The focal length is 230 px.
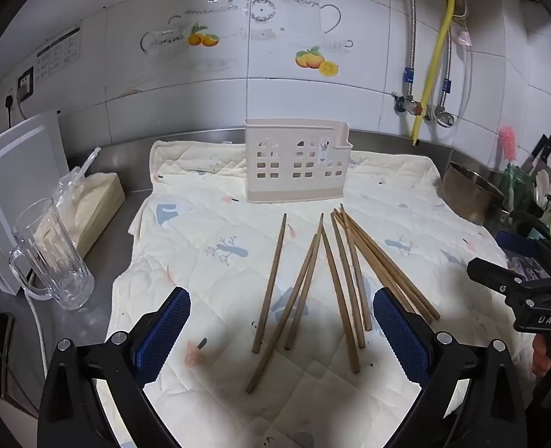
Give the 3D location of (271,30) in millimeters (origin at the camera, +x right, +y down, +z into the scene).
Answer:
(-11, -400, 343)

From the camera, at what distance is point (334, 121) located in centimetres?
40.5

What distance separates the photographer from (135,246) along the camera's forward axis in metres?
0.301

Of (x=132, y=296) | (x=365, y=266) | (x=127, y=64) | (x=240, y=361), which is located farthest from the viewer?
(x=127, y=64)

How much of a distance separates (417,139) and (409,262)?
424 millimetres

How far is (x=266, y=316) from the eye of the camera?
0.228m

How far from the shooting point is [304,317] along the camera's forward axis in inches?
8.97

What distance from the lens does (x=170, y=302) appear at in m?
0.091

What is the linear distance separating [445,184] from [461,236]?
6.87 inches

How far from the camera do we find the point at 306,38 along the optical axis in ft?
1.191

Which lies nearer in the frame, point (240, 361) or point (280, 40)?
point (240, 361)

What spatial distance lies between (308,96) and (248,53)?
163mm

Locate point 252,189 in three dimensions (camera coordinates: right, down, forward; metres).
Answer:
(-0.042, -0.061, 0.403)

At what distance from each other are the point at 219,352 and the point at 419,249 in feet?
1.074

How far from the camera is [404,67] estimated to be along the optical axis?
16.18 inches

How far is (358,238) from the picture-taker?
0.328 m

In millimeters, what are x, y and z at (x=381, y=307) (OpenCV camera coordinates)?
(52, 41, 97)

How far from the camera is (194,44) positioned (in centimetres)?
33.6

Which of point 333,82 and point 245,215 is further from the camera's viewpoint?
point 333,82

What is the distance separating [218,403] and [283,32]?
592 millimetres

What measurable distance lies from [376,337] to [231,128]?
444 millimetres

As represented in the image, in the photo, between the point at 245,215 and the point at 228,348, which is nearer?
the point at 228,348

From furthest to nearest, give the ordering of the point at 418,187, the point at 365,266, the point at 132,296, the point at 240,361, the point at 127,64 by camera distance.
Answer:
1. the point at 418,187
2. the point at 127,64
3. the point at 365,266
4. the point at 132,296
5. the point at 240,361
